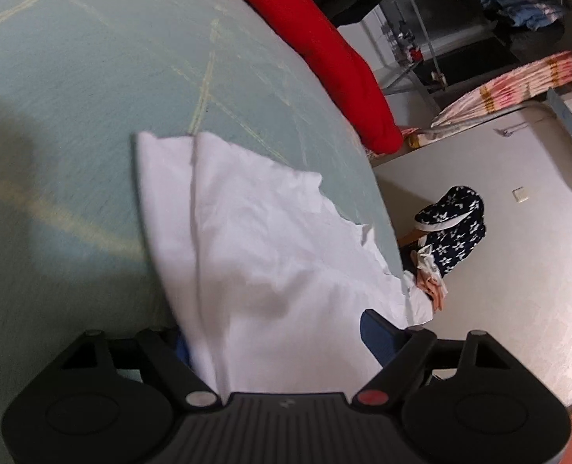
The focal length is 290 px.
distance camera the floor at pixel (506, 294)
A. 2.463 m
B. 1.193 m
B. 1.193 m
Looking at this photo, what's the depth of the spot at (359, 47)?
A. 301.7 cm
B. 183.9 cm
B. 183.9 cm
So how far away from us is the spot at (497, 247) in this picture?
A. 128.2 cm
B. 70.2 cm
A. 128.2 cm
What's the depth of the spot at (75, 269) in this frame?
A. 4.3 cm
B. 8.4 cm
B. 8.4 cm
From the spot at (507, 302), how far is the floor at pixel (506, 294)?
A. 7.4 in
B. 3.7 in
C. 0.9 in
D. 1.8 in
D. 1.8 in
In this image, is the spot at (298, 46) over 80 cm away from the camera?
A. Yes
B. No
B. No
